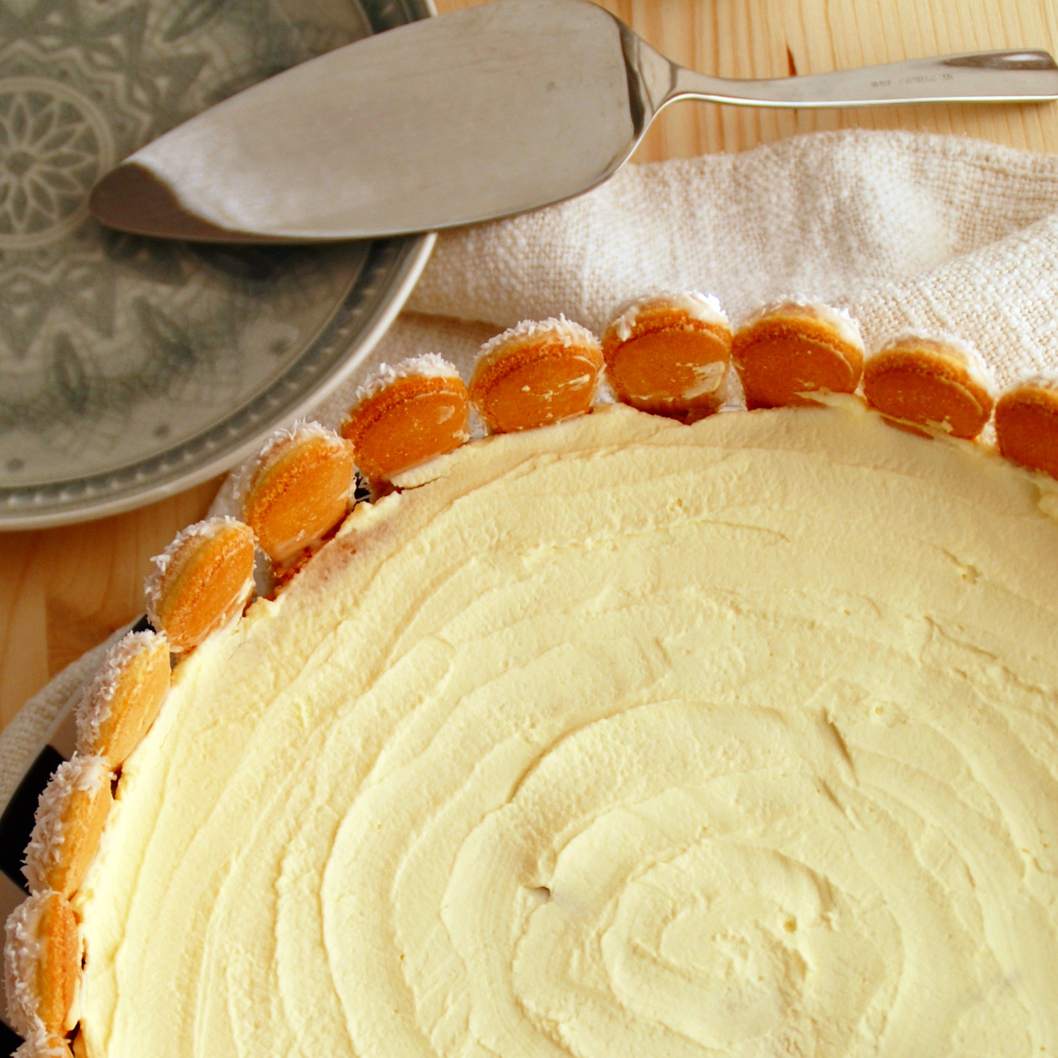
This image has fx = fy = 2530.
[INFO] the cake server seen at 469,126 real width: 53 millimetres
